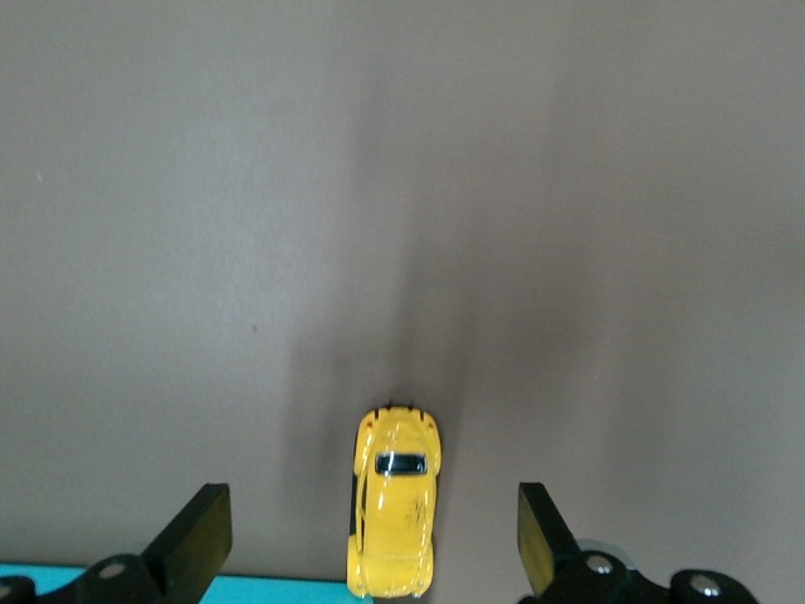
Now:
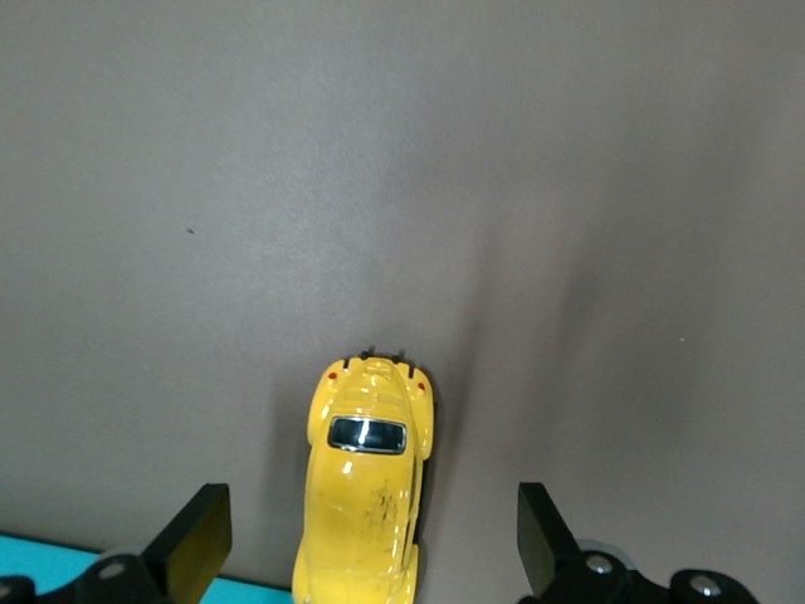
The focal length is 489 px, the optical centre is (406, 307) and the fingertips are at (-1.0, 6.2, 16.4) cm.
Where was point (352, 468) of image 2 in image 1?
[393, 487]
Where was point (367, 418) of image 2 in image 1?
[398, 452]
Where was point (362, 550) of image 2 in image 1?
[404, 541]
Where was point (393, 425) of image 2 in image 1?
[416, 455]
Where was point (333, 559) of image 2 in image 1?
[382, 551]
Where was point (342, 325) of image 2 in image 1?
[368, 387]
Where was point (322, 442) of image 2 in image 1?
[371, 471]
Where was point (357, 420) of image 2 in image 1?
[392, 454]
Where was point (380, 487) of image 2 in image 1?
[414, 497]
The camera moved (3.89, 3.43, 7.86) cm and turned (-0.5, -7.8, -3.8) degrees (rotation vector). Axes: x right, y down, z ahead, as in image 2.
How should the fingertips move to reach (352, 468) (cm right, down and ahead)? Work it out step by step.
Match in image 1: (393, 487)
Lens distortion: small
With the camera's turn undone = (393, 487) rotated by (0.5, 7.8, 3.8) degrees = (448, 484)
Disparity in x = 448 - 352 = 96 px
Pixels from centre = 448 - 406 = 42 px
Depth = (focal length * move right - pixels from centre * move ahead) / disparity = (489 * 3.89 - 42 * 7.86) / 96 = (1902.21 - 330.12) / 96 = 1572.09 / 96 = 16.4 cm
Right of the camera = (x - centre x) * depth / focal length = (352 - 406) * 16.4 / 489 = -1.8 cm
Down from the camera = (y - centre y) * depth / focal length = (468 - 307) * 16.4 / 489 = 5.4 cm
Offset = (right, down, depth) - fingertips = (-1.8, 5.4, 16.4) - (-1.0, 6.2, 16.4) = (-0.8, -0.8, 0.0) cm
Between the fingers? yes
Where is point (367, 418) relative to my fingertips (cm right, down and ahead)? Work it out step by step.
Match in image 1: (398, 452)
Lens distortion: small
With the camera's turn undone = (398, 452) rotated by (0.5, 7.8, 3.8) degrees = (455, 450)
Disparity in x = 455 - 367 = 88 px
Pixels from centre = 455 - 406 = 49 px
Depth = (focal length * move right - pixels from centre * move ahead) / disparity = (489 * 3.89 - 49 * 7.86) / 88 = (1902.21 - 385.14) / 88 = 1517.07 / 88 = 17.2 cm
Right of the camera = (x - centre x) * depth / focal length = (367 - 406) * 17.2 / 489 = -1.4 cm
Down from the camera = (y - centre y) * depth / focal length = (418 - 307) * 17.2 / 489 = 3.9 cm
Offset = (right, down, depth) - fingertips = (-1.4, 3.9, 17.2) - (-1.0, 6.2, 16.4) = (-0.4, -2.3, 0.8) cm
Between the fingers? no
